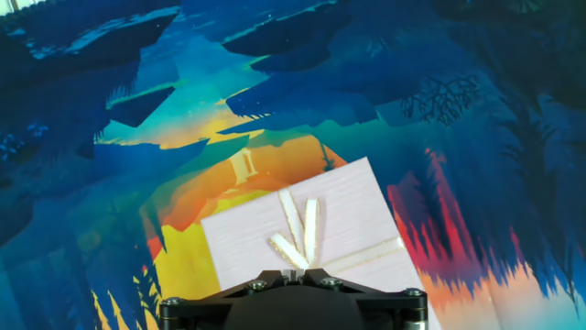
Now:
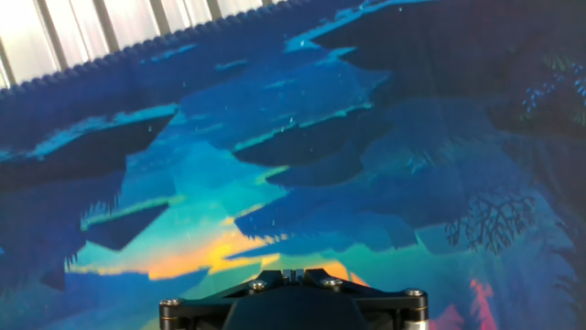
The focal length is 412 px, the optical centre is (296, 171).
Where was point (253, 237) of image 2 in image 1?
[241, 115]
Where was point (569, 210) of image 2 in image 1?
[510, 87]
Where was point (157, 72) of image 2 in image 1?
out of view
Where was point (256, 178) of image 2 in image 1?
[243, 65]
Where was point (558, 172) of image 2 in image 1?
[499, 54]
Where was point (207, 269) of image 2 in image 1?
[206, 140]
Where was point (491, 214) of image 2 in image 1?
[440, 91]
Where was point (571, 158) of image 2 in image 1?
[510, 41]
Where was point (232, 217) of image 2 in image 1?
[224, 98]
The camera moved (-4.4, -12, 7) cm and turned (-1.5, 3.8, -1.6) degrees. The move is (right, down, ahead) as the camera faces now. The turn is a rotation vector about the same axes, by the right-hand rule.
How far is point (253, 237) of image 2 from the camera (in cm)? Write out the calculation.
Match in image 1: (241, 115)
Lens distortion: small
With the camera's turn undone = (241, 115) rotated by (1.5, -3.8, 1.6) degrees = (214, 101)
Disparity in y = 101 - 237 = -136 px
Pixels from centre = 101 - 171 = -70 px
Depth = (focal length * move down - pixels from centre * move ahead) / disparity = (412 * (-12) - (-70) * 7) / (-136) = (-4944 - (-490)) / (-136) = -4454 / (-136) = 32.8 cm
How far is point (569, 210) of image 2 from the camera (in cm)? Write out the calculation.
Match in image 1: (510, 87)
Lens distortion: small
With the camera's turn undone = (510, 87) rotated by (1.5, -3.8, 1.6) degrees = (480, 84)
Disparity in y = 84 - 210 = -126 px
Pixels from centre = 84 - 171 = -87 px
Depth = (focal length * move down - pixels from centre * move ahead) / disparity = (412 * (-12) - (-87) * 7) / (-126) = (-4944 - (-609)) / (-126) = -4335 / (-126) = 34.4 cm
